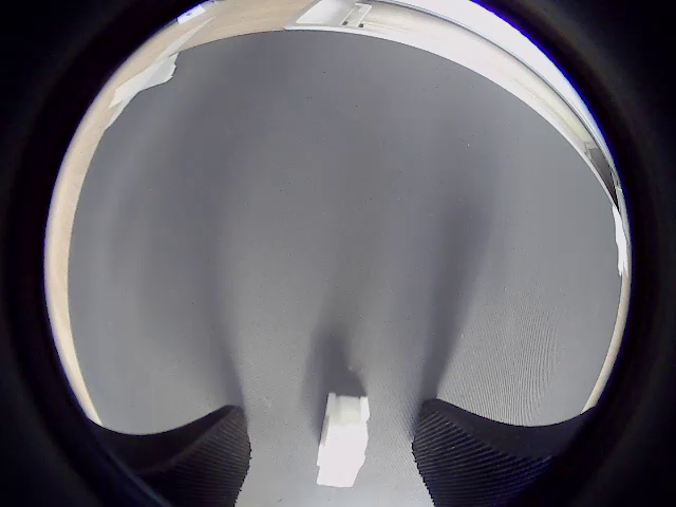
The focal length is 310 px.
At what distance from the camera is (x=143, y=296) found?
0.082m

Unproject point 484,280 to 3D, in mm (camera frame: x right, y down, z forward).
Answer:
(44, 6, 82)

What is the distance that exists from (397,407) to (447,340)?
0.026 m

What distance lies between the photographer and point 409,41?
86mm

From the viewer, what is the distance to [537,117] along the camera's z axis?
0.275 feet

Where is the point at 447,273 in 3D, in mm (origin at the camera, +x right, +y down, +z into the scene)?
(31, 3, 82)

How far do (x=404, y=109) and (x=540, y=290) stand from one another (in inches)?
3.13

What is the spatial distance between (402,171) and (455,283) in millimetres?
36

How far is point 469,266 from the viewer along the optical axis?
0.082 metres

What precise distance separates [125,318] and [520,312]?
148 mm

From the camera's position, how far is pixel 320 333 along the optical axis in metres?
0.082

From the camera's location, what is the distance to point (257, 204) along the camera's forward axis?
8.3cm

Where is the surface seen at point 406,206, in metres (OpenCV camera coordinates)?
(0.018, -0.016, 0.083)

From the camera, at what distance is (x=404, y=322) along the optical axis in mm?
82

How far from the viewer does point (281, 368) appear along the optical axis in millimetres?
81

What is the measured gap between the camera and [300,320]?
3.22 inches

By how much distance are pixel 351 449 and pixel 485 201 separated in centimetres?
8.3
